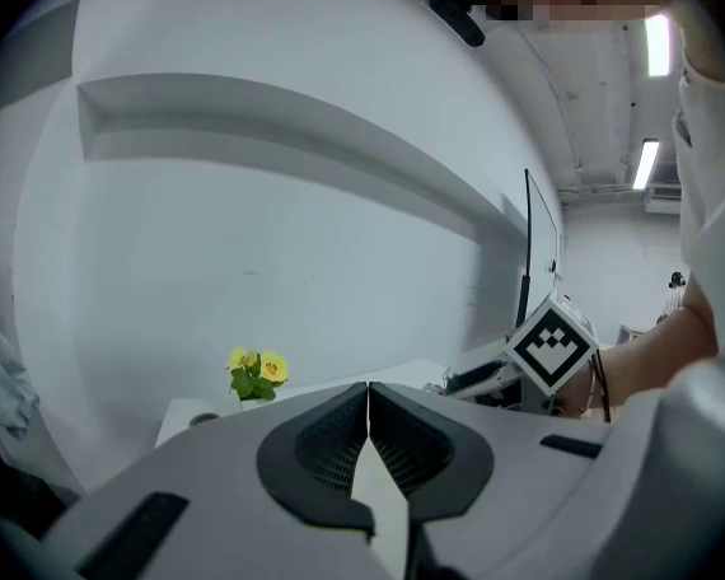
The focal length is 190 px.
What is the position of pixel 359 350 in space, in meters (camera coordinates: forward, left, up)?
(0.668, 0.012, -0.216)

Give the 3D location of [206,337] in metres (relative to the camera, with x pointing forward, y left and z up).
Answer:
(0.425, 0.416, -0.130)

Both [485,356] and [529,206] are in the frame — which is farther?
[485,356]

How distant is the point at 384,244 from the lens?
2.206 feet

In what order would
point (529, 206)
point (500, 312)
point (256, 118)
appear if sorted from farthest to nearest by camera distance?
point (500, 312) → point (529, 206) → point (256, 118)

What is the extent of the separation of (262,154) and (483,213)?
3.494 ft

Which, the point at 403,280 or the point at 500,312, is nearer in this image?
the point at 403,280

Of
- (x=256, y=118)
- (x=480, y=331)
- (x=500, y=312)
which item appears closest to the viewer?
(x=256, y=118)

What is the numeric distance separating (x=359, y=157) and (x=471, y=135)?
0.574 metres

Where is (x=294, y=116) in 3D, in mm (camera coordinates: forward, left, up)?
(391, 186, 468)

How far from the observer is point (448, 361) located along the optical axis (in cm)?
97.6

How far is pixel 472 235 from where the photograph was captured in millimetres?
964

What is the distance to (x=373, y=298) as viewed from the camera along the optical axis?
674 mm

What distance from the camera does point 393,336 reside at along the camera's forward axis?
2.435ft

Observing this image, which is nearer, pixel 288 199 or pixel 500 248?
pixel 288 199

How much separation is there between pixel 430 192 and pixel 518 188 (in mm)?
850

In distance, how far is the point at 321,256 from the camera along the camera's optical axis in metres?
0.563

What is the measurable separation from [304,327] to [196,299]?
1.015ft

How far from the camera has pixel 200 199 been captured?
0.378 meters

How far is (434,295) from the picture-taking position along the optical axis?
0.840 m

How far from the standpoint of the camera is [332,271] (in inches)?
23.12

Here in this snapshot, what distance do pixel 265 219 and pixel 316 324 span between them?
341mm

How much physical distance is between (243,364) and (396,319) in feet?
1.845
